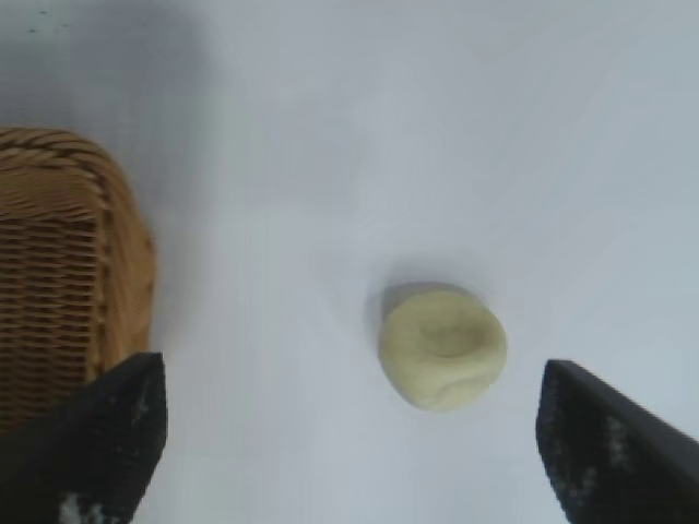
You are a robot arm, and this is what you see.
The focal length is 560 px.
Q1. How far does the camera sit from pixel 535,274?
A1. 11 inches

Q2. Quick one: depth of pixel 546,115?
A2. 11 inches

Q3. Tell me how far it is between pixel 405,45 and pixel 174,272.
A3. 7 inches

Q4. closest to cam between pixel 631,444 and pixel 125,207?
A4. Pixel 631,444

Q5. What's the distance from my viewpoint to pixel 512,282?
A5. 11 inches

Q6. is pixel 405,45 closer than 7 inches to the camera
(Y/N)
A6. N

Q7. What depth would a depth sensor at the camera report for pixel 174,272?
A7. 12 inches

